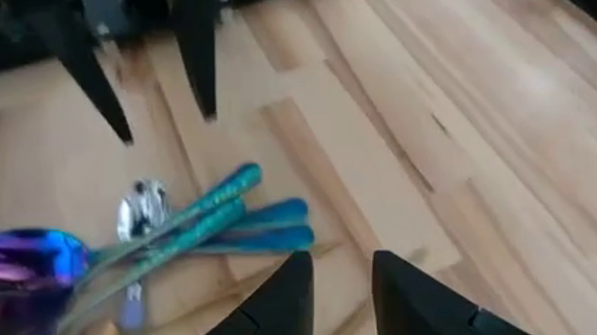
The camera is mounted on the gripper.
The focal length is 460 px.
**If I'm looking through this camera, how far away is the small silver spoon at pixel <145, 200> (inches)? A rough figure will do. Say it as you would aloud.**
twelve inches

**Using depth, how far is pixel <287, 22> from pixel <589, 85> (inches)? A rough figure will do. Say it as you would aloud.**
ten inches

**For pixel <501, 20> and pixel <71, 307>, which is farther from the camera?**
pixel <501, 20>

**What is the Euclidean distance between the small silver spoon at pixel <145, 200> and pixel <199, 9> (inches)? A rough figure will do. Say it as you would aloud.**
six inches

